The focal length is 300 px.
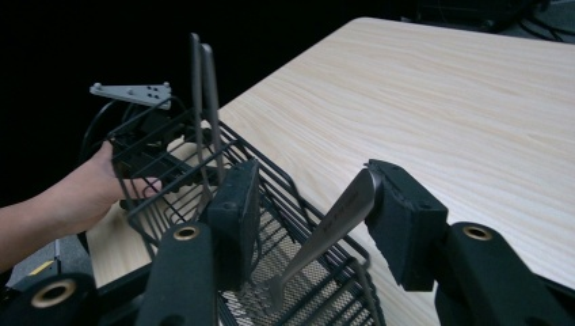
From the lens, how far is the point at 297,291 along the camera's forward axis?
250 mm

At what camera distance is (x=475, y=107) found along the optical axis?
1.102ft

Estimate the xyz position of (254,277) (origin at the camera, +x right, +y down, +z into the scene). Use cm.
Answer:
(-3.0, 10.6, 27.1)

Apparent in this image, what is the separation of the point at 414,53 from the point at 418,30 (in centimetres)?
7.4

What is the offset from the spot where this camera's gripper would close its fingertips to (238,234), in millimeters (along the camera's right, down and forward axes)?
(-21, 11, -41)

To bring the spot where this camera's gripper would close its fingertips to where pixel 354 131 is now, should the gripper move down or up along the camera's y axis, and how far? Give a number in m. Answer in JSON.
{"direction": "up", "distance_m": 0.046}

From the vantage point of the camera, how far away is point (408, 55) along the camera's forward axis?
44.9 cm

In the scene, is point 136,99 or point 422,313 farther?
point 136,99

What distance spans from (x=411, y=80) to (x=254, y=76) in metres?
0.824

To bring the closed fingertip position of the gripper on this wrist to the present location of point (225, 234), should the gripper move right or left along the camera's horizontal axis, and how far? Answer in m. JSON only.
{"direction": "left", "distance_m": 0.024}

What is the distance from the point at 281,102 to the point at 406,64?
0.194 metres

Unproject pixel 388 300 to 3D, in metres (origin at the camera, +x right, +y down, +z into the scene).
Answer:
(0.079, 0.107, 0.227)

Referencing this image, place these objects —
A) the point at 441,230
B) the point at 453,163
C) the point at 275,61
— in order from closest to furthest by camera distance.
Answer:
the point at 441,230, the point at 453,163, the point at 275,61

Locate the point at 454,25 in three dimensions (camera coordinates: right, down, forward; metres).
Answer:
(0.874, -0.715, 1.521)

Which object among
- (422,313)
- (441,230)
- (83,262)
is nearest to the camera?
(441,230)

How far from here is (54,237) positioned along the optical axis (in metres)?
0.316

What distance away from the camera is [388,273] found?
24.0 cm

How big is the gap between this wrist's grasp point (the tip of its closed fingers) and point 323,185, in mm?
216

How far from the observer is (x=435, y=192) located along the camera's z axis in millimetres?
278

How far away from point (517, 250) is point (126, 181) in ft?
1.207

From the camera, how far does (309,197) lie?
12.54 inches

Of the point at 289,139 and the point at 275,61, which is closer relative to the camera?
the point at 289,139

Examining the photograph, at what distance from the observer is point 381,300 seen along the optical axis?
0.749 ft

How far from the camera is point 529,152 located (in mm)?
277

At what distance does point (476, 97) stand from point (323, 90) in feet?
0.662

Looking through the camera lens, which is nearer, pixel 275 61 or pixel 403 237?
pixel 403 237

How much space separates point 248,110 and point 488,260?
1.453 ft
